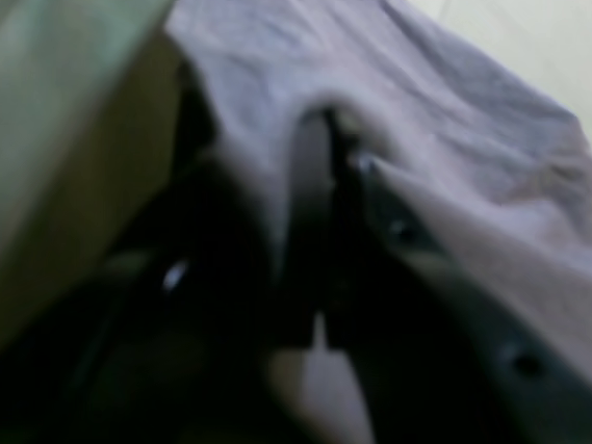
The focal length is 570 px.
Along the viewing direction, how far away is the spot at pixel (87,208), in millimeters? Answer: approximately 286 mm
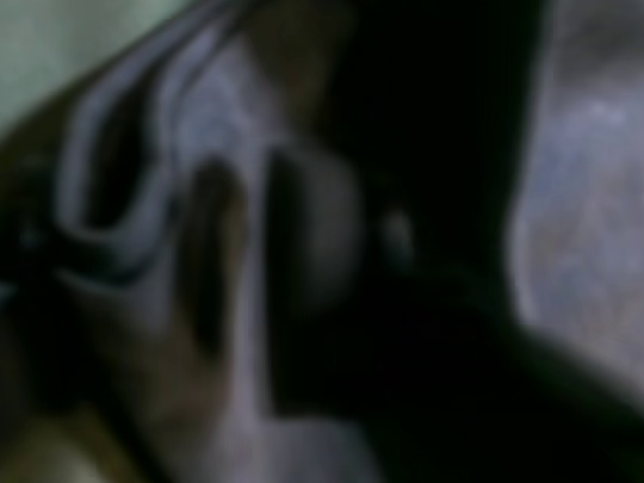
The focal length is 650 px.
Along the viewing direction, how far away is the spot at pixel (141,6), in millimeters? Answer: approximately 113 mm
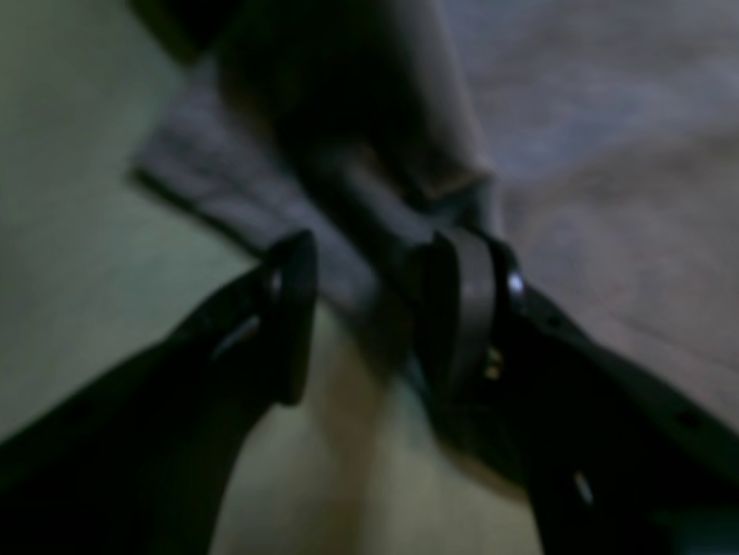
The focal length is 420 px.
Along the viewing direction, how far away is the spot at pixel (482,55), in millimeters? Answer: approximately 133 mm
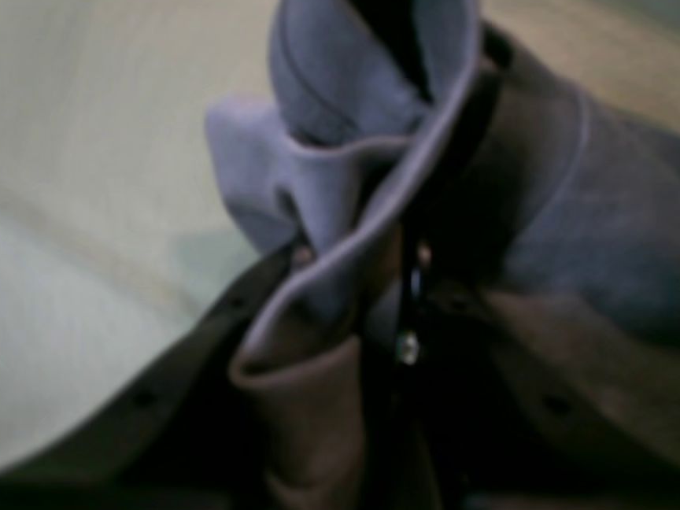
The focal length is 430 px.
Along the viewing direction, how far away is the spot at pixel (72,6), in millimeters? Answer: approximately 180 mm
